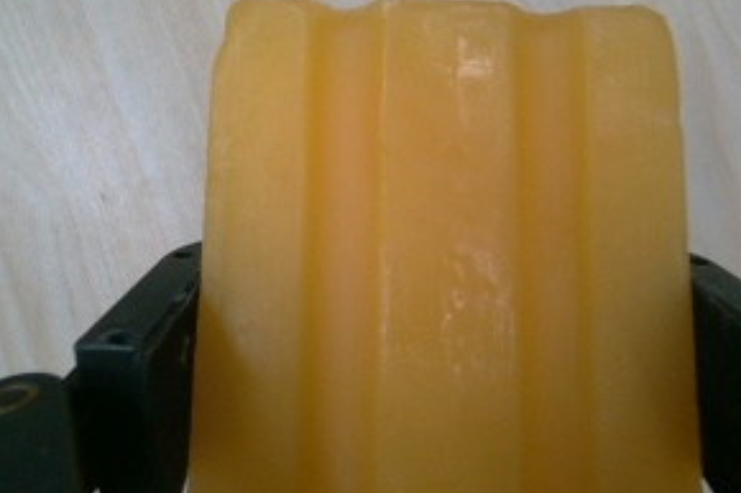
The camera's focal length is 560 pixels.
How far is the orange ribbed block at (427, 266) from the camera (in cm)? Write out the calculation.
True span: about 6.7 cm
Edge pixels: (203, 266), (688, 266)
Span in the image = 688 - 203 = 485 px
Distance from the camera = focal length * true span / span in the image = 560 * 6.7 / 485 = 7.7 cm
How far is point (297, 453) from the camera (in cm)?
7.2
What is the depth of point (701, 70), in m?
0.15
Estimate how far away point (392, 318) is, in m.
0.07
